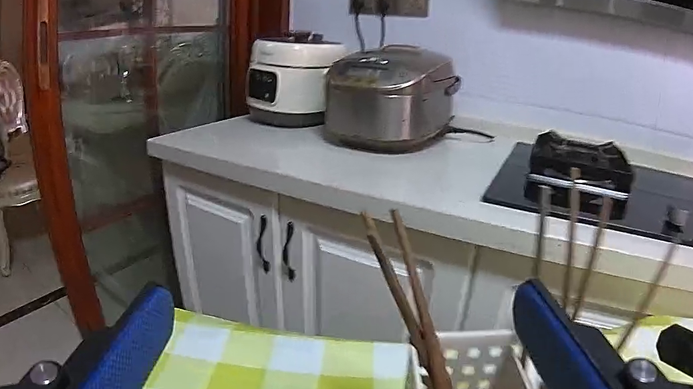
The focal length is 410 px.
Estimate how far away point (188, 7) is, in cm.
113.1
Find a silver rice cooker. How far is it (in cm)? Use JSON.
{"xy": [389, 99], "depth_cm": 82.0}
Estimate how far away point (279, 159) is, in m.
0.812
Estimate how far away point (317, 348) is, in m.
0.435
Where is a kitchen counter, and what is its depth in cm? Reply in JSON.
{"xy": [345, 165], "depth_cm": 78.1}
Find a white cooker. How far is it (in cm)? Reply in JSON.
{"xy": [288, 92], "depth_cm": 101.1}
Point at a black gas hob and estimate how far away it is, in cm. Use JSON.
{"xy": [659, 199], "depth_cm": 63.3}
